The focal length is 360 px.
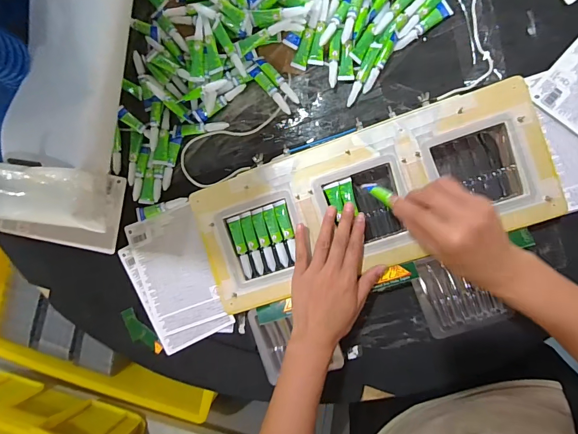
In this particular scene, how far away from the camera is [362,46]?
18.38 inches

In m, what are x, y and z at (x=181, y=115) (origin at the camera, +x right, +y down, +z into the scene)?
(-0.149, -0.140, 0.505)

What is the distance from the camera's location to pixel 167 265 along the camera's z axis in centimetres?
52.3

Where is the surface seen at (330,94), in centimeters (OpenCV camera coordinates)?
(5.6, -16.2, 48.3)

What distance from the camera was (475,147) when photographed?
0.428 metres

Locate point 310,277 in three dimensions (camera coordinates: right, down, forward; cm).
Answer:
(2.5, 7.1, 42.4)

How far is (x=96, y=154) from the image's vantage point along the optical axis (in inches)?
15.02

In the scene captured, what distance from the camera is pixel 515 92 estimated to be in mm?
418

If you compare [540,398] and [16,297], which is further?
[16,297]

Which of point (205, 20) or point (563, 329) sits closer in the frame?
point (563, 329)

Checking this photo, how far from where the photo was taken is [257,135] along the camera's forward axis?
1.658 ft

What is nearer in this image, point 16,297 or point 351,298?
point 351,298

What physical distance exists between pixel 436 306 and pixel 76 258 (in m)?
0.524

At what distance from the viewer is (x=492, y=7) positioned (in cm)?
45.0

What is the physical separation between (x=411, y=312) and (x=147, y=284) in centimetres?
37.0

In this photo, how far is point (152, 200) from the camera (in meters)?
0.520

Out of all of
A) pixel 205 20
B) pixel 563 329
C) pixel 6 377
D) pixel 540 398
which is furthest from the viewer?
pixel 6 377

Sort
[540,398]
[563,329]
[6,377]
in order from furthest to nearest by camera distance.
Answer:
[6,377] > [540,398] > [563,329]

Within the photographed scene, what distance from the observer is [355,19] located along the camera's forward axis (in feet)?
1.508

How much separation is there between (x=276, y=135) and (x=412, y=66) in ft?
0.644

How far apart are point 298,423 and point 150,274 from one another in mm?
287

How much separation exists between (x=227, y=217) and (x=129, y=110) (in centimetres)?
21.6

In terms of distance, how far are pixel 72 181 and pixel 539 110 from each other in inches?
20.98
